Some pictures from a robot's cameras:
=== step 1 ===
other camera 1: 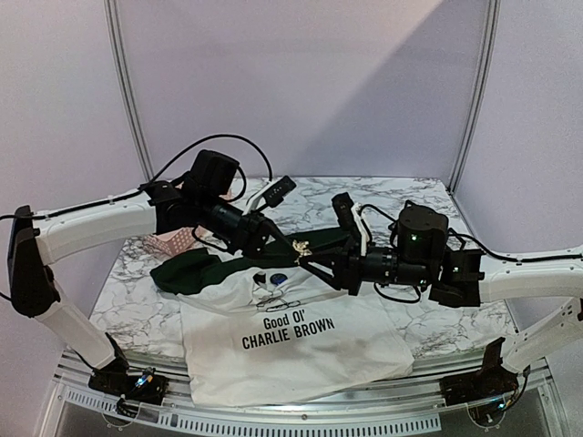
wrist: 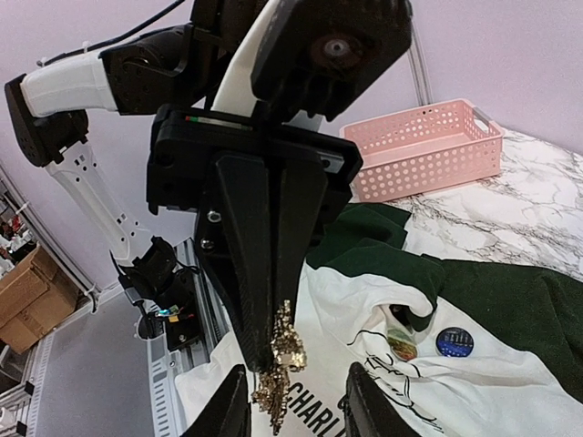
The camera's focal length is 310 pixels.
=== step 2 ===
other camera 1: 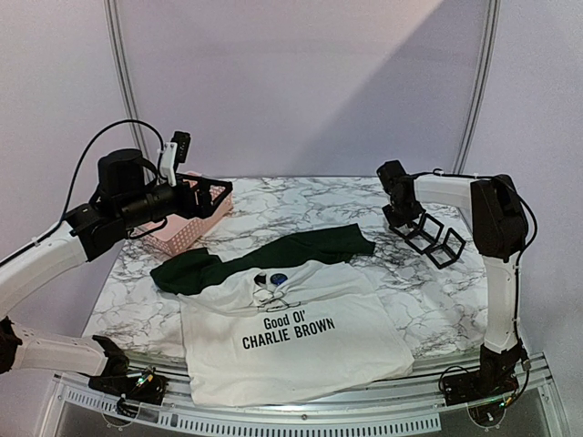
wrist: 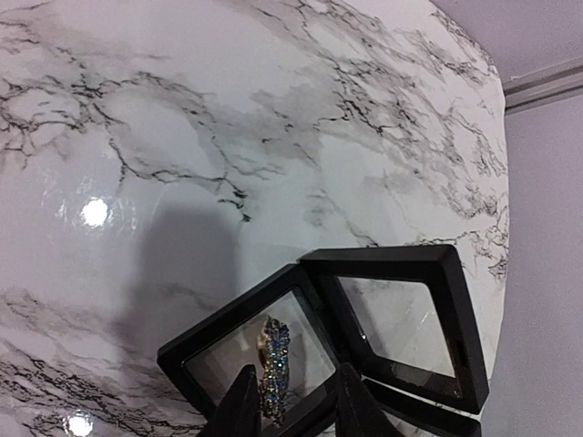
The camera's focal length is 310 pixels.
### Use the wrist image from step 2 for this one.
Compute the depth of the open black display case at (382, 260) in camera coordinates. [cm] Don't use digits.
Nine centimetres.

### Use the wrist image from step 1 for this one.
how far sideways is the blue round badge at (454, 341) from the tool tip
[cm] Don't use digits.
Right by eighteen centimetres.

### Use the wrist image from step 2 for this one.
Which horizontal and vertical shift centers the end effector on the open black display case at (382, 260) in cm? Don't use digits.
Right by three centimetres, then up by four centimetres.

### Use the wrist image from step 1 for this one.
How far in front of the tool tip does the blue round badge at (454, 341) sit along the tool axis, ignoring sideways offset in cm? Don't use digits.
Fourteen centimetres.

